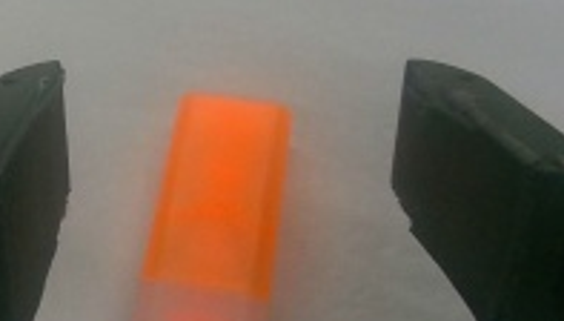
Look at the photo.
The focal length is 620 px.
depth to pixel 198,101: 12.8 centimeters
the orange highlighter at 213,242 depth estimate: 11.8 centimeters
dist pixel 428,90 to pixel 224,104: 4.6 centimeters
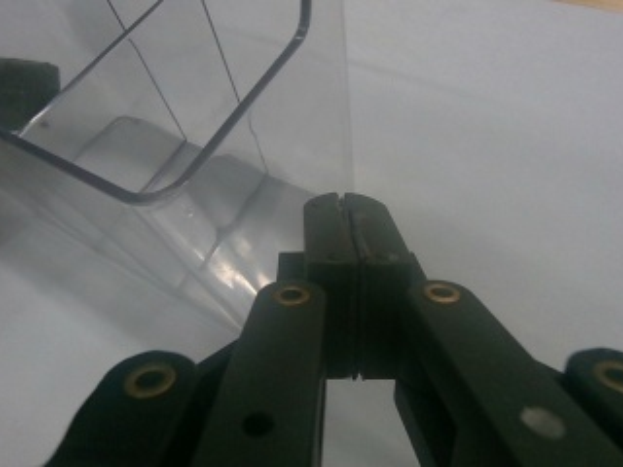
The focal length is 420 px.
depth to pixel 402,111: 17.9 centimeters
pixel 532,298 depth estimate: 13.4 centimeters
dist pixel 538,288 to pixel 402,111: 8.9 centimeters
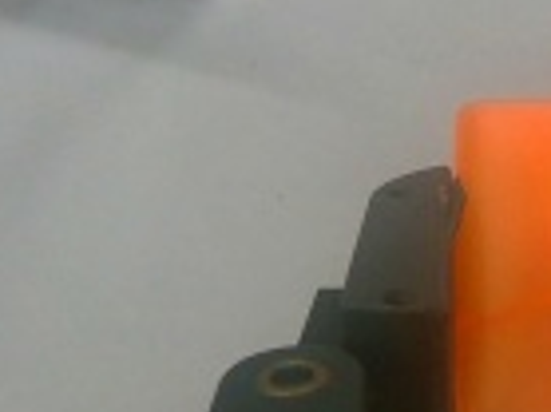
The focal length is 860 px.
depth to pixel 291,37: 20.9 centimeters
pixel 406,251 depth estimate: 8.9 centimeters
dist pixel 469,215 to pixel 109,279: 10.3 centimeters
